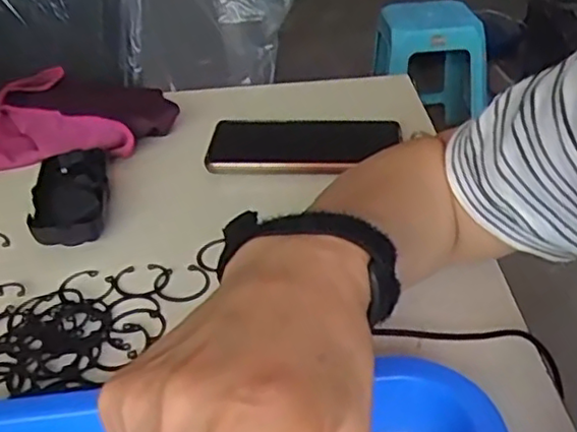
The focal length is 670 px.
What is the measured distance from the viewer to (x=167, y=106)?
24.91 inches

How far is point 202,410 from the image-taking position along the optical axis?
0.552 ft

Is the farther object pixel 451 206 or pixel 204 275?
pixel 204 275

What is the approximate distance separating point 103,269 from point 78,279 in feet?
0.06

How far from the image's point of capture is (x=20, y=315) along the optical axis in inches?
16.87

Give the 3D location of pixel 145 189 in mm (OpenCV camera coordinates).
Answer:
(-115, -21, 543)

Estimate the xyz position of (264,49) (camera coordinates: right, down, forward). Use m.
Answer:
(-0.032, -0.218, 0.880)

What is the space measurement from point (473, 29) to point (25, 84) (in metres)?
1.30

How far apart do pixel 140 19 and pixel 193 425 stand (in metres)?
0.69

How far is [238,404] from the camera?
165 mm

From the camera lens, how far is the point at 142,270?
1.518 feet

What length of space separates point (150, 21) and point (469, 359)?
0.59 metres

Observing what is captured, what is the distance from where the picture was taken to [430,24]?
1689 millimetres

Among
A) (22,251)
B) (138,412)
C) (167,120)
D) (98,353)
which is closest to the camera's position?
(138,412)

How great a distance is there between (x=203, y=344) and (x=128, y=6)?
690mm

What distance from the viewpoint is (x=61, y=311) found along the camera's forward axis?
43.1cm

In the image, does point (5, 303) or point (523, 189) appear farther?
point (5, 303)

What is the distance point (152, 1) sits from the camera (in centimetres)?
77.2

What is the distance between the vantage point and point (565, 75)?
0.30 m

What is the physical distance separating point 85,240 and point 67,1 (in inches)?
17.24

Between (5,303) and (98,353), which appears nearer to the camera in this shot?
(98,353)

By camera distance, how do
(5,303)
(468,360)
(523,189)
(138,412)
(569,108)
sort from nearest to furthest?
1. (138,412)
2. (569,108)
3. (523,189)
4. (468,360)
5. (5,303)

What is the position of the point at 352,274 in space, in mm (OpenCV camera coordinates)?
(23, 21, 236)
